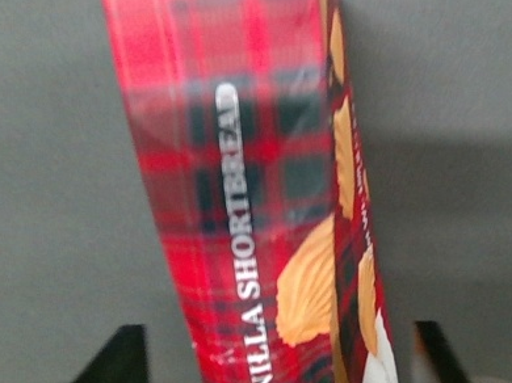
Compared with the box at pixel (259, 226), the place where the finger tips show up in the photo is lower.
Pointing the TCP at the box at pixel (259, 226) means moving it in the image up.
